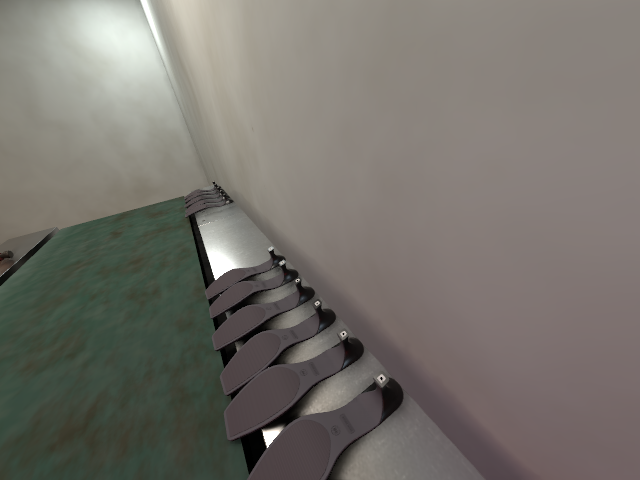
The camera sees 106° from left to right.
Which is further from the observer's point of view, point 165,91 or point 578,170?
point 165,91

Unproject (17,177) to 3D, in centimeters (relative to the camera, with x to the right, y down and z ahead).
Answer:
(-315.8, -65.2, 251.2)

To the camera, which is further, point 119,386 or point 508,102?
point 119,386

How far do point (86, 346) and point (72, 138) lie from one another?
10.786 ft

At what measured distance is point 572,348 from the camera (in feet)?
0.630

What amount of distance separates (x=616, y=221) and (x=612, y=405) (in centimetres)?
14.7

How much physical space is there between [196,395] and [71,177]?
3.611 meters

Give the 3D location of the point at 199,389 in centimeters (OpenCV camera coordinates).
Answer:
(-20.2, 25.1, 40.4)

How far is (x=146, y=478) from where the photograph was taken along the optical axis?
311 mm

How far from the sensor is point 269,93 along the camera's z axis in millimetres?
518

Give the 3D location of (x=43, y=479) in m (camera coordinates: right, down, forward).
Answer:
(-0.374, 0.324, 0.326)

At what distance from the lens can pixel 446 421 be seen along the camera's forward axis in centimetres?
38.4

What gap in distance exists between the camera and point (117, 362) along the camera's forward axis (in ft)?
1.565

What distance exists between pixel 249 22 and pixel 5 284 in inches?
46.13

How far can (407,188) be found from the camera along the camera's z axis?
280mm

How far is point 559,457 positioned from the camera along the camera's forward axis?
0.774 feet

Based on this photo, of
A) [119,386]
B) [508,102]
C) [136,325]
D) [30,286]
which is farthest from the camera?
[30,286]

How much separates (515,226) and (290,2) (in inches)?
16.24

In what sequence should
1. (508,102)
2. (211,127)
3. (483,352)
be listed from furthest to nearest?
(211,127) > (483,352) > (508,102)

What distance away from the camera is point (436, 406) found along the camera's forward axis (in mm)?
393

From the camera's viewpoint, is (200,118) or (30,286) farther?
(200,118)

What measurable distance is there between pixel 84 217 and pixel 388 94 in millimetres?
3926

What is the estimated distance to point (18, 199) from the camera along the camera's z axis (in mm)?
2573
